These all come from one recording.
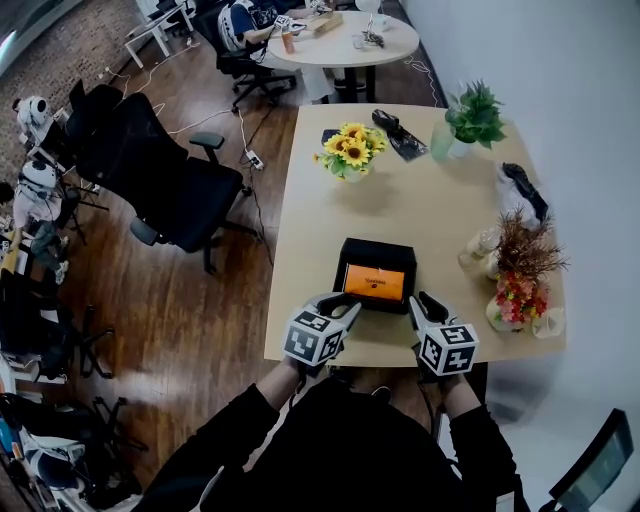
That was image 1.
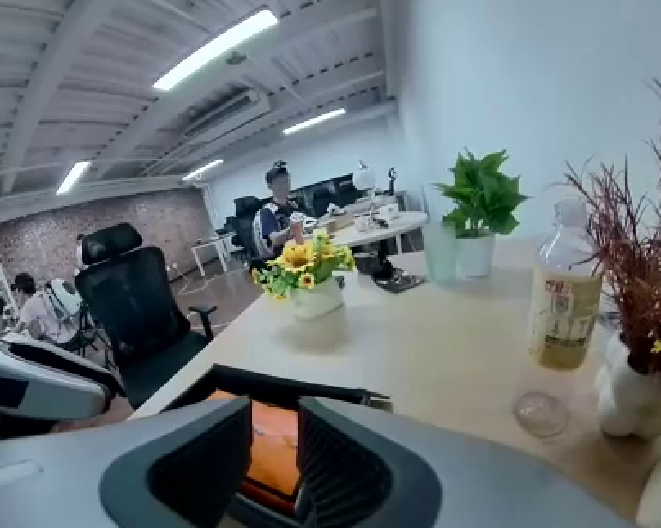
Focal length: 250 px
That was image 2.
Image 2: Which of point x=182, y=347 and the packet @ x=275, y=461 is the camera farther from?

point x=182, y=347

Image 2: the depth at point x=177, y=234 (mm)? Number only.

4772

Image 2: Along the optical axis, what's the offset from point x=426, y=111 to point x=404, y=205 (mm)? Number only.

2354

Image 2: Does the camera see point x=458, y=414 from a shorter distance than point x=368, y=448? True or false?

false

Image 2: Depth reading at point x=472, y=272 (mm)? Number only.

581

